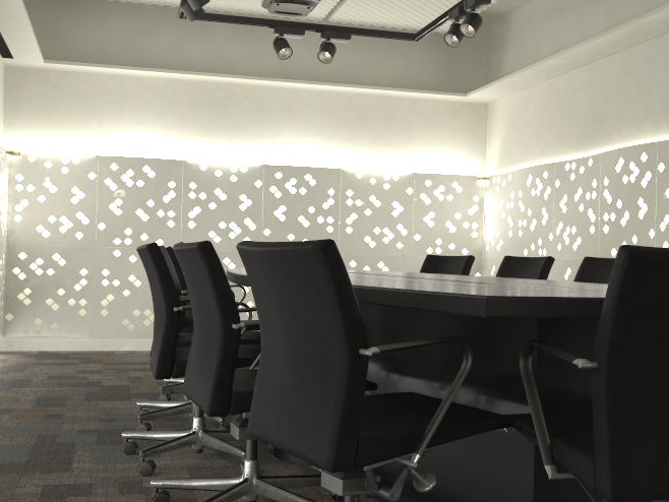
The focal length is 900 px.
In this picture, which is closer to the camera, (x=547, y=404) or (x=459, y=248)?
(x=547, y=404)

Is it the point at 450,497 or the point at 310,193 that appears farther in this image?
the point at 310,193

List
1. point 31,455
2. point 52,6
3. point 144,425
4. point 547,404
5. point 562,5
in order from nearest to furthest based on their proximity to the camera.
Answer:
point 547,404 < point 31,455 < point 144,425 < point 562,5 < point 52,6

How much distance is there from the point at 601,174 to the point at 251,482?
12.0ft

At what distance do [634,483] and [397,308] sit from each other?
112 centimetres

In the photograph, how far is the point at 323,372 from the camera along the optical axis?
179 centimetres

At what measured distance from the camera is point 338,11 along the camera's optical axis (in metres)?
6.46

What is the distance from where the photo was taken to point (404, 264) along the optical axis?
23.1 feet

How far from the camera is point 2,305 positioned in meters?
6.28

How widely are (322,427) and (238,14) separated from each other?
558 centimetres

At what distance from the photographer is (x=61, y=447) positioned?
10.9 feet

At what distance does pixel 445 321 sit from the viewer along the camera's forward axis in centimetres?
236

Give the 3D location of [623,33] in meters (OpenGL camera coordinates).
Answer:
(1.62, 1.22, -4.98)

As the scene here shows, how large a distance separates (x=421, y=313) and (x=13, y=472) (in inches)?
57.9

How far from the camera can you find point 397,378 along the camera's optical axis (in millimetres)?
2575

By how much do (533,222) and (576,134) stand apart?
0.83m

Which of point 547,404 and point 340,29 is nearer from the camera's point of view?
point 547,404

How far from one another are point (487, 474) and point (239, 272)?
4.81ft

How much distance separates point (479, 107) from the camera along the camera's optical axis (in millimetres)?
7343

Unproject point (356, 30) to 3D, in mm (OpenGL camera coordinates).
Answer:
(132, 1317, -5387)

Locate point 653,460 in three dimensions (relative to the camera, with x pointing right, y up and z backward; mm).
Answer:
(559, -368, -1564)

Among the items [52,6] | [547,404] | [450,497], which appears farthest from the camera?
[52,6]

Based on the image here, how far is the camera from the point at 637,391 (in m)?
1.57
